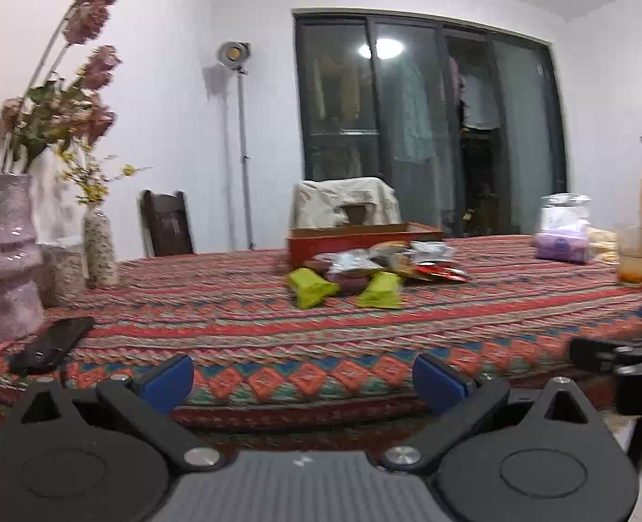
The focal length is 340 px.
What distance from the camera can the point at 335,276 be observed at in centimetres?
51.3

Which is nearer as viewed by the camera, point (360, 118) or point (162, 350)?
point (162, 350)

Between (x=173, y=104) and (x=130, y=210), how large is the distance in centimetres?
66.3

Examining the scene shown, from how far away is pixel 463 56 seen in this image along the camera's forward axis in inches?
97.24

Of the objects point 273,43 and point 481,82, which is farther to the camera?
point 481,82

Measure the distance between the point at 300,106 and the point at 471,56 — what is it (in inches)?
67.23

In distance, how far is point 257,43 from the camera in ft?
6.602

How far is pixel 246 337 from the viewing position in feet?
1.192

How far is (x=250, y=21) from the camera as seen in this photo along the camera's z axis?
77.81 inches

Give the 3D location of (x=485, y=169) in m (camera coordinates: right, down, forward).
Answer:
(1.715, -0.955, 3.215)

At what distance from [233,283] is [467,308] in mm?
403

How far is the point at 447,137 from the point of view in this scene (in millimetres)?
2408

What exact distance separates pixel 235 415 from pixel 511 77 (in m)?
3.103

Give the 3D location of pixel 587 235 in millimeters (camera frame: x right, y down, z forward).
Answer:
(618, -65, 619)

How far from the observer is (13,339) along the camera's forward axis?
0.325 metres

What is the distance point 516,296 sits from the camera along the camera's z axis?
0.444 meters

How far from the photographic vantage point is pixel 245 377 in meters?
0.277

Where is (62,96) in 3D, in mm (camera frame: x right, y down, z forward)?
(-418, -277, 398)

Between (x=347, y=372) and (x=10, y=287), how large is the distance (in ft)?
1.495

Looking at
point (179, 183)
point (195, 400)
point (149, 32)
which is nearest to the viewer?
point (195, 400)

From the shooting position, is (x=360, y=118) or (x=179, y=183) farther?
(x=360, y=118)

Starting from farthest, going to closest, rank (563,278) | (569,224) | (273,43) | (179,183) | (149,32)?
(273,43) > (179,183) > (149,32) > (569,224) > (563,278)

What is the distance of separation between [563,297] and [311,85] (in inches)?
93.09
